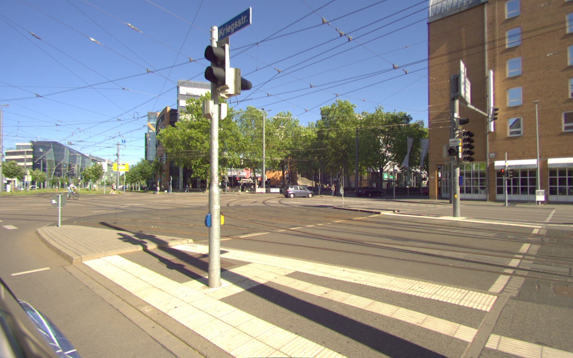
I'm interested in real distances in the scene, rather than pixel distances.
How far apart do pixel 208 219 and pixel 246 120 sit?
194 feet

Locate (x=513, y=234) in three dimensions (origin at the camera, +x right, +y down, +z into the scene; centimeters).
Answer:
(671, 159, 862)

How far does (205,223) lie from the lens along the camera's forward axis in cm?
1161

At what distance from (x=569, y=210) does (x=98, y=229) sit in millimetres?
30008

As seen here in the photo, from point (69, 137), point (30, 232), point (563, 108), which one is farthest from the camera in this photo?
point (69, 137)

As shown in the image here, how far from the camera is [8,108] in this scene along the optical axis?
4919 cm

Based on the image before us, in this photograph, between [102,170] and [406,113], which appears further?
[102,170]

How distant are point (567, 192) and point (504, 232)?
32.2m

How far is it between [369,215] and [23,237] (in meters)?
13.0

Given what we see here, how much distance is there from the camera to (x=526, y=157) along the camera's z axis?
27.1 m

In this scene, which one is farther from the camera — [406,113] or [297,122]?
[297,122]

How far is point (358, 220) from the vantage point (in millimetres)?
12513

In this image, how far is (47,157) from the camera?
4219 centimetres

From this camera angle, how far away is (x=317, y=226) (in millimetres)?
10529

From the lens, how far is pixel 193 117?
63.1m

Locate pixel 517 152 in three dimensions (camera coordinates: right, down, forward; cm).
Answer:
(2179, -227, 2761)

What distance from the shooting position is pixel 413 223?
11336 millimetres

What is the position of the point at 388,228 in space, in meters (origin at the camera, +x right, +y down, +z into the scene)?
(3.58, 1.65, 10.05)

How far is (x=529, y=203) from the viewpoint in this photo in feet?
88.4

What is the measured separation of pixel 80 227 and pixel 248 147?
56.6 m

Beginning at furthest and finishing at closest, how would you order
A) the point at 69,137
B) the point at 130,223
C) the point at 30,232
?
the point at 69,137 > the point at 130,223 > the point at 30,232

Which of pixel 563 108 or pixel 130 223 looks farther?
pixel 563 108

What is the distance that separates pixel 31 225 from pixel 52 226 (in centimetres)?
100
